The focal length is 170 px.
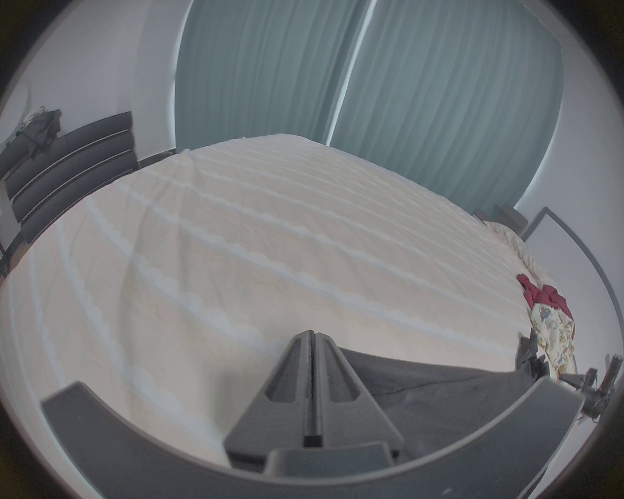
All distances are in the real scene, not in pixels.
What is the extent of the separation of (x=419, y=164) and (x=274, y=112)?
1148mm

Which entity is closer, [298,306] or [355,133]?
[298,306]

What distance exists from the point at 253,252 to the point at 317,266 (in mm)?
74

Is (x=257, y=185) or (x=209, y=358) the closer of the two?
(x=209, y=358)

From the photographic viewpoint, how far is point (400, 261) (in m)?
0.245

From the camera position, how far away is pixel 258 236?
0.205m

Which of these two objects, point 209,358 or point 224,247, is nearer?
point 209,358

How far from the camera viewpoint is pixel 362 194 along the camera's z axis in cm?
41.1

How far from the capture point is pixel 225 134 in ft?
3.976

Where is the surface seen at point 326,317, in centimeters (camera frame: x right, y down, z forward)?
(1.4, 6.4, 15.0)

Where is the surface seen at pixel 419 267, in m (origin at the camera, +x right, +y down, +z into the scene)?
(0.175, 0.030, 0.246)

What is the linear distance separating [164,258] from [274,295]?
126mm

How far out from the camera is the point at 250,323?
12.9 cm

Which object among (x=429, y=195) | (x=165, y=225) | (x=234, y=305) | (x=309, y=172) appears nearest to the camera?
(x=234, y=305)

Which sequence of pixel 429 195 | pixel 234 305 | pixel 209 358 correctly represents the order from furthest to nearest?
pixel 429 195 > pixel 234 305 > pixel 209 358

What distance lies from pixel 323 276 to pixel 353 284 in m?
0.037

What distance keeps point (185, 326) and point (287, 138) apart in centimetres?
90.1

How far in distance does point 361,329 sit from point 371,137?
50.50 inches

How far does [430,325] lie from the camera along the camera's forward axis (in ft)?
0.550

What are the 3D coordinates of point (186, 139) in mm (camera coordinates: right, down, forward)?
(-1286, -1130, 1279)

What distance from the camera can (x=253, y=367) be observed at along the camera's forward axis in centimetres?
10.5

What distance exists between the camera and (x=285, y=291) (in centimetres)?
16.0

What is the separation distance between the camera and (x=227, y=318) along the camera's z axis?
125 millimetres
